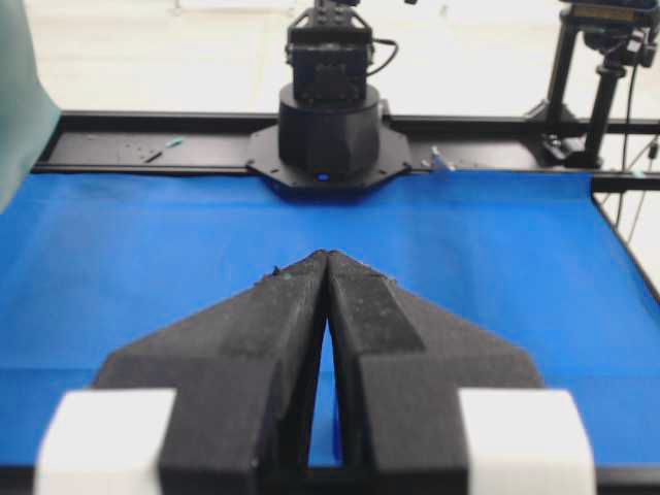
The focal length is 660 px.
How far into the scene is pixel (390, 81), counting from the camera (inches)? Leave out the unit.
87
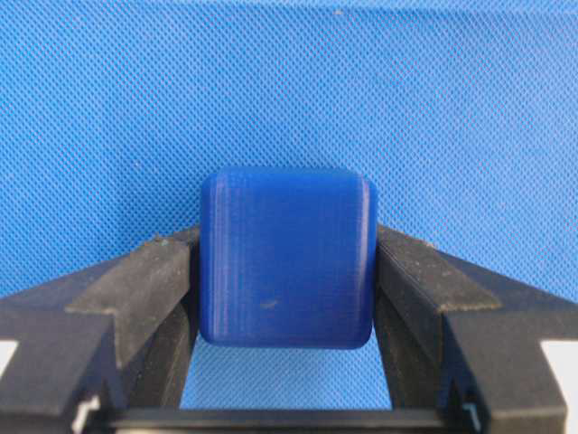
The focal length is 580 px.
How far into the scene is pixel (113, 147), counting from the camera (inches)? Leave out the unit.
6
